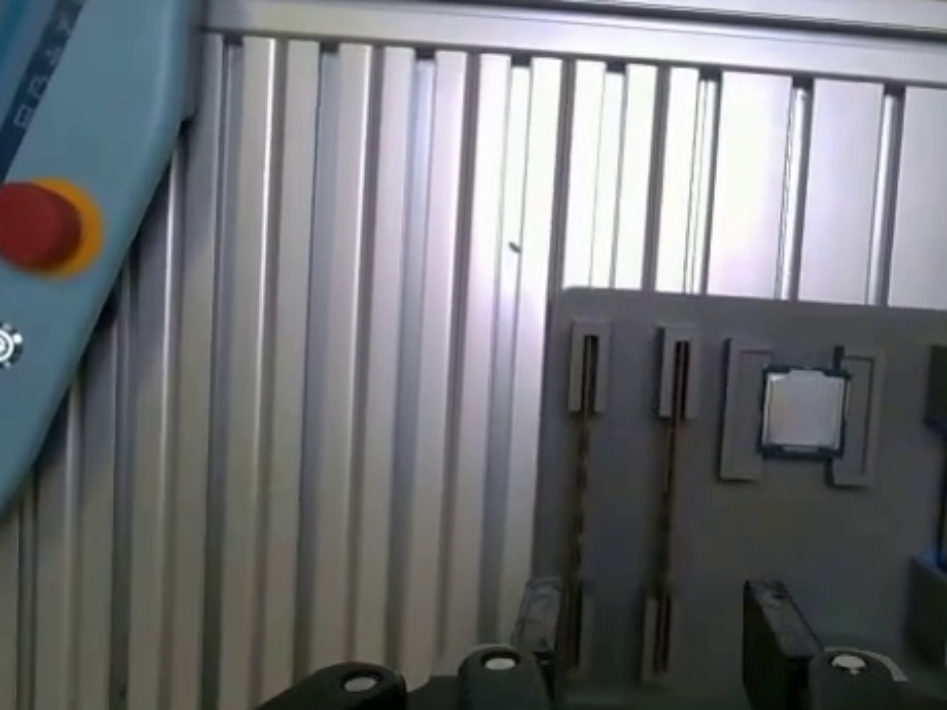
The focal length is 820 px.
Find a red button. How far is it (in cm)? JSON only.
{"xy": [29, 225], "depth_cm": 28.8}
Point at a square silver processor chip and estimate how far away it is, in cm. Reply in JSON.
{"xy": [803, 396], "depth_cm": 33.3}
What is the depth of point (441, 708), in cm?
11.1
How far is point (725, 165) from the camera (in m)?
0.34
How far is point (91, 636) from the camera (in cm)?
35.2
